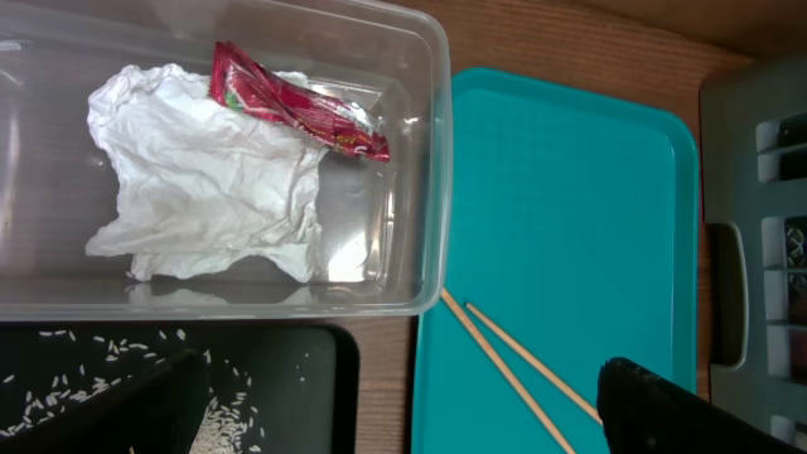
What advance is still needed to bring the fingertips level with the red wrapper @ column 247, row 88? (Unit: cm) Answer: Approximately 22.5cm.
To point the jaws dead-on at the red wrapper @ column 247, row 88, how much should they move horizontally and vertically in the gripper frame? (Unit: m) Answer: Left 0.109m, up 0.035m.
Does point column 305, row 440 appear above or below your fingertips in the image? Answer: Below.
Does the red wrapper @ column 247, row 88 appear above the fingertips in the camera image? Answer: Yes.
